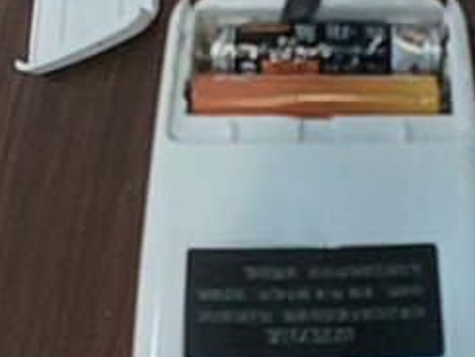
Would shoving the orange battery @ x=312, y=94 rightward bring it closer to the middle of the picture?

no

Which image half, right or left, should the arm drop a lid in so it is on the other side from the dark battery @ x=347, y=47?

left

